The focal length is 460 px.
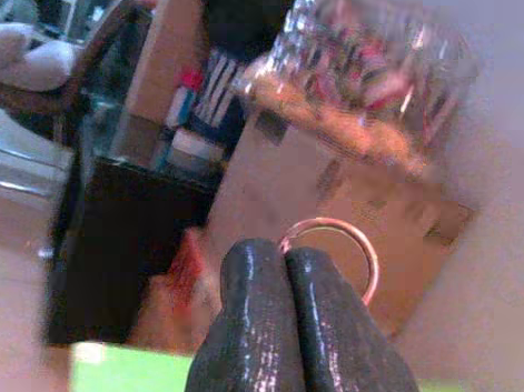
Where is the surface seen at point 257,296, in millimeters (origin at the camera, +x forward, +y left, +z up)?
(70, 1, -16)

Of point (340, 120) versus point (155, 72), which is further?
point (155, 72)

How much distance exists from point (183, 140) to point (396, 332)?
67.7 cm

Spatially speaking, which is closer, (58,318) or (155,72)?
(58,318)

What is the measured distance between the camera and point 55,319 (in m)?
0.97

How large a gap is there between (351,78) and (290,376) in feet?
2.38

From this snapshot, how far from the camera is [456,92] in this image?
84.2cm

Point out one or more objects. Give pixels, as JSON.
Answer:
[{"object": "thin metal key ring", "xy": [331, 254]}]

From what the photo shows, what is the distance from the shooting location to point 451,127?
0.89 m

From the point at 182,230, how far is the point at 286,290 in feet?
3.08

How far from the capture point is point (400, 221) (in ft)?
2.36

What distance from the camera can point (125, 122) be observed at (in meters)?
1.14

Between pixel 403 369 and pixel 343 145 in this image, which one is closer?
pixel 403 369

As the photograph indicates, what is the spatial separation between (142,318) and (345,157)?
2.103 ft

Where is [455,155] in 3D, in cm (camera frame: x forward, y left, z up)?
(86.3, -37.3, 7.7)

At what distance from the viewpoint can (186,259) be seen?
955mm

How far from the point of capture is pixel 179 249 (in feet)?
3.31

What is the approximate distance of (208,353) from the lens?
2.50 inches
